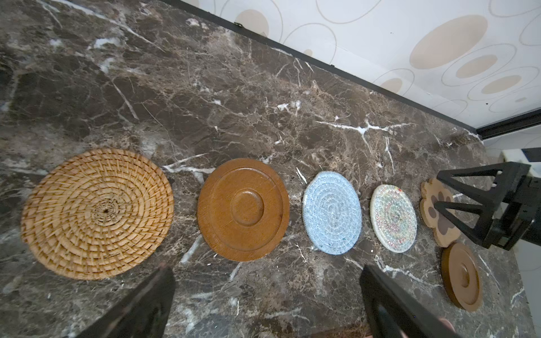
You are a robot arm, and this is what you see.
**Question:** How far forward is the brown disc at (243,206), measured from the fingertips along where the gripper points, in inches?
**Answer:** approx. 4.6 inches

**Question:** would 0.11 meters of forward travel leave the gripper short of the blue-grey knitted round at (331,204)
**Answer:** yes

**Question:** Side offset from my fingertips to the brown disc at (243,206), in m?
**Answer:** left 0.027 meters

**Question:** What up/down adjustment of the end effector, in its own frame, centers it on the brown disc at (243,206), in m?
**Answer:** down 0.047 meters

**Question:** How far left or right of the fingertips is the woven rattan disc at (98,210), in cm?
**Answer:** left 14.9 centimeters

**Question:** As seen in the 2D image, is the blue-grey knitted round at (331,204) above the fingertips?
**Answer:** yes

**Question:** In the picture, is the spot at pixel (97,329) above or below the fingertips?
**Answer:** below

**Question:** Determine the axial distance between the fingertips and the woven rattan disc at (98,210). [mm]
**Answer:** approx. 76 millimeters

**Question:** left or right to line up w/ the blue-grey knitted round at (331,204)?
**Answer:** right

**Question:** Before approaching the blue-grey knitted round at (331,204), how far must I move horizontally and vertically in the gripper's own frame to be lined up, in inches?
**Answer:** right 3.7 inches, down 3.1 inches

